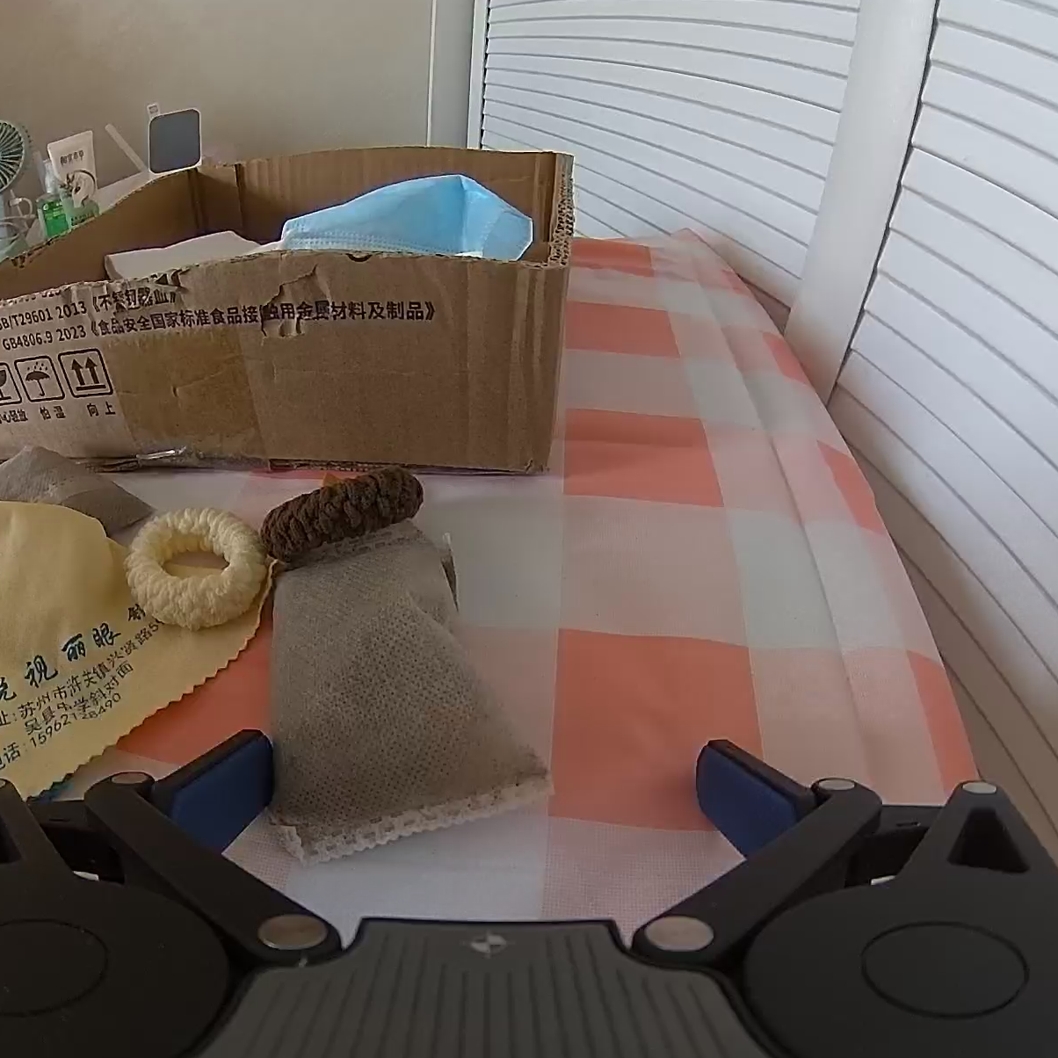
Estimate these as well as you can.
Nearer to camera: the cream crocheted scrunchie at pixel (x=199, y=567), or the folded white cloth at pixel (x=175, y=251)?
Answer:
cream crocheted scrunchie
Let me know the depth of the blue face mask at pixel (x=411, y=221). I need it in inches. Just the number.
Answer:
11.2
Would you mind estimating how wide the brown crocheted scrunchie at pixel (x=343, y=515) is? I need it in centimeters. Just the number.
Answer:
1.8
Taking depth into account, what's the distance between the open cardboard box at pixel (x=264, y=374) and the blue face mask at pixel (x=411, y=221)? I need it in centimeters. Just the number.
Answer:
14.9
